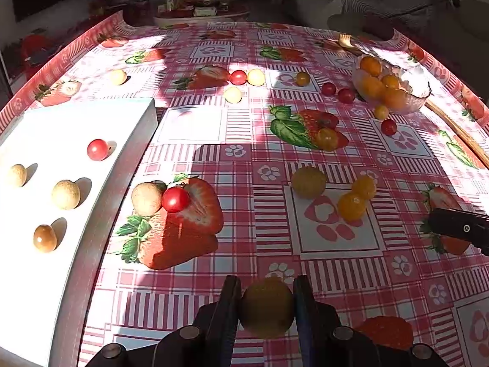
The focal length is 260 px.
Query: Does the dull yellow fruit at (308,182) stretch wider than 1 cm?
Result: yes
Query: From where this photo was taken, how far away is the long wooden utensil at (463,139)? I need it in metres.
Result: 0.314 m
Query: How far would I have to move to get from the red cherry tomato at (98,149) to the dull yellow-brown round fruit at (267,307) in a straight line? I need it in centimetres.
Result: 20.7 cm
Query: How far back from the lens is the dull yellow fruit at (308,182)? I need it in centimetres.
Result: 19.6 cm
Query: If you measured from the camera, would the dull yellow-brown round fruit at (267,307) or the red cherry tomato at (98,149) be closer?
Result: the dull yellow-brown round fruit
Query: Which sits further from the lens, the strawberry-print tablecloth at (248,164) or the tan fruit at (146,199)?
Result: the strawberry-print tablecloth
